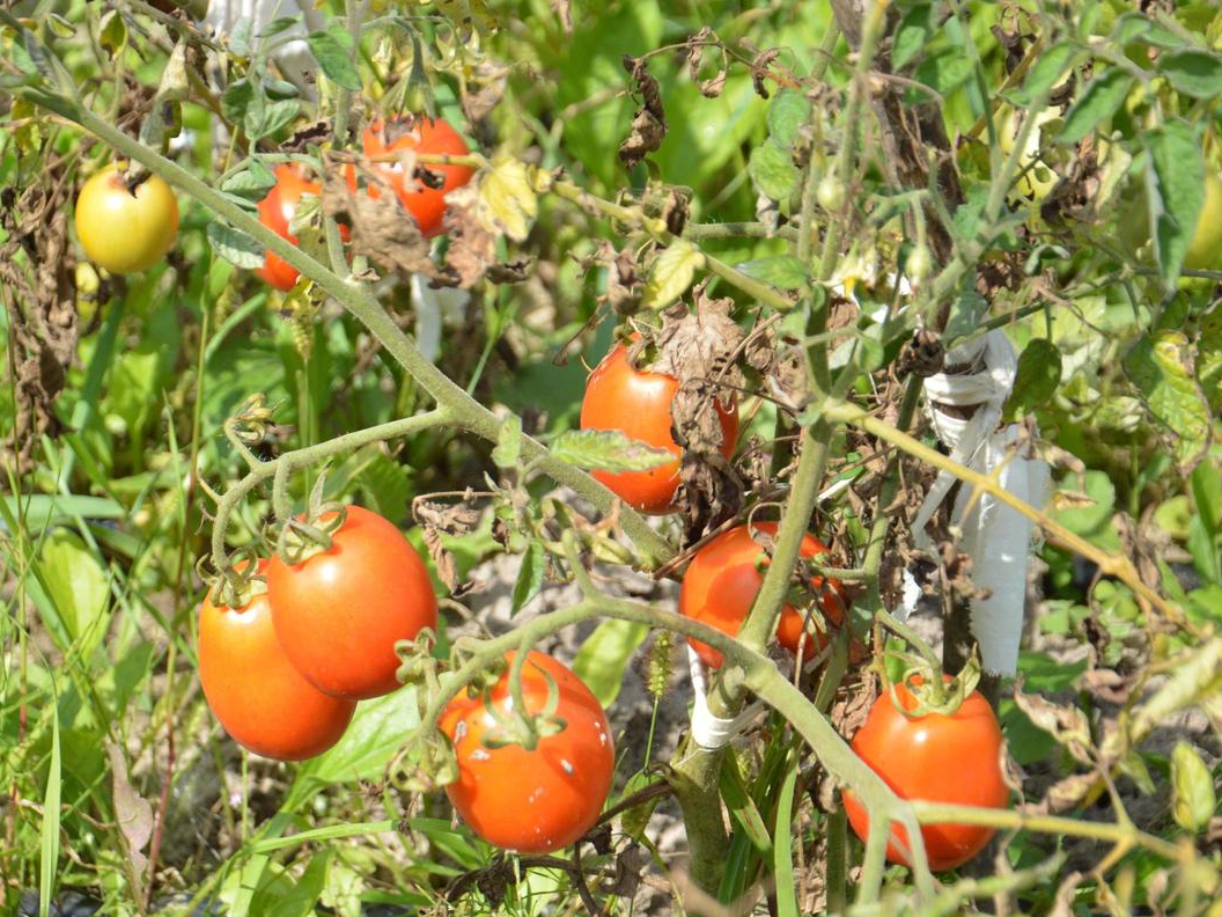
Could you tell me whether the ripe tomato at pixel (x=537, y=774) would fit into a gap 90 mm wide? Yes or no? yes
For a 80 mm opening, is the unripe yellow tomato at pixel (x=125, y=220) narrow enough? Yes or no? yes
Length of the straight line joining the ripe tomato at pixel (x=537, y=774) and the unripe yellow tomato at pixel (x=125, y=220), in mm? 345
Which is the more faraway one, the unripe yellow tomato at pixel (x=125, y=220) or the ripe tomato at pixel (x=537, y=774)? unripe yellow tomato
